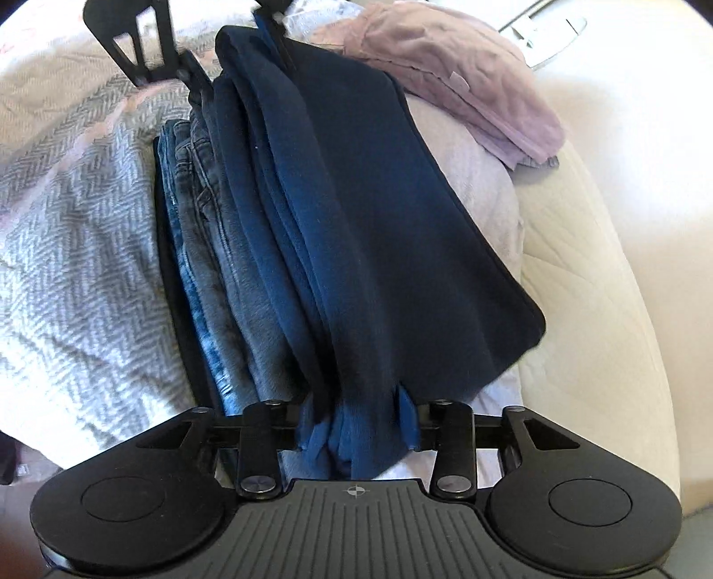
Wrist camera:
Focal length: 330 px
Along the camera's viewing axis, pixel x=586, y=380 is 34.6 cm out.
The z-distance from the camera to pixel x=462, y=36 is 46.4 cm.
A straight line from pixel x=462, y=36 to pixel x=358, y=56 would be 21.9 cm long.
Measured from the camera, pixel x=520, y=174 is 55.8 cm away.
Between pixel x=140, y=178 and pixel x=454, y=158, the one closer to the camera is pixel x=140, y=178.
